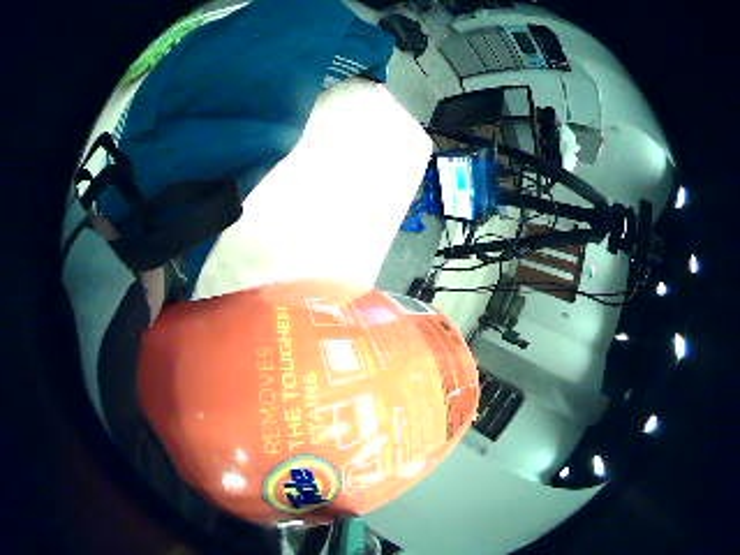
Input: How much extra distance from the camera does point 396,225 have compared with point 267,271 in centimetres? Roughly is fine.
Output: approximately 9 centimetres
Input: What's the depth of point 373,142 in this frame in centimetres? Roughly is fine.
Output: approximately 21 centimetres
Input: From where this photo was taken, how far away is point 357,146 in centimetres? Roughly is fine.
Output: approximately 20 centimetres
